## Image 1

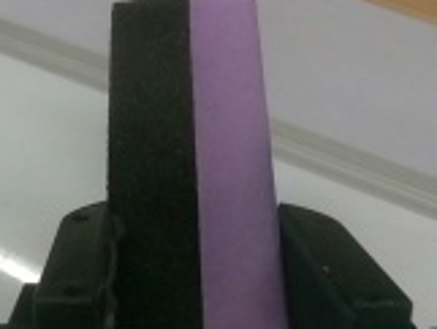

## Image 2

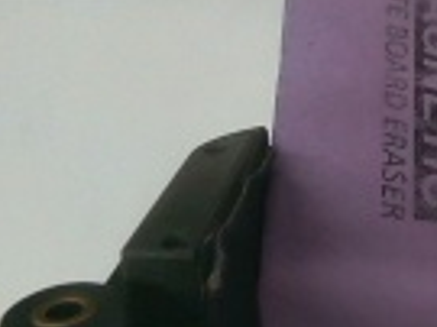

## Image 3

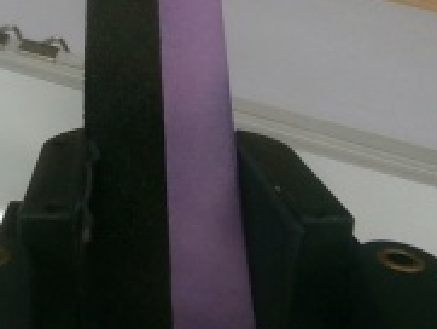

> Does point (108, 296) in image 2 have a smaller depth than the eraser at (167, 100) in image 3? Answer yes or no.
Yes.
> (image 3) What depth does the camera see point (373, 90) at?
26.4 centimetres.
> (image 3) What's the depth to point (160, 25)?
11.3 centimetres.
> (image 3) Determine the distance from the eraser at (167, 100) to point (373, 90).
18.2 centimetres.
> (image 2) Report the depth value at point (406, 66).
9.5 centimetres.
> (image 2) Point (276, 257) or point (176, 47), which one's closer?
Point (276, 257).
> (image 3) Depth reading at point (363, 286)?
7.2 centimetres.
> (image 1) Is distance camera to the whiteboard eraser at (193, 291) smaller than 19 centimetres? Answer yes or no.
Yes.
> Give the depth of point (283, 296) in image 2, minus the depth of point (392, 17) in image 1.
-21.9 centimetres.
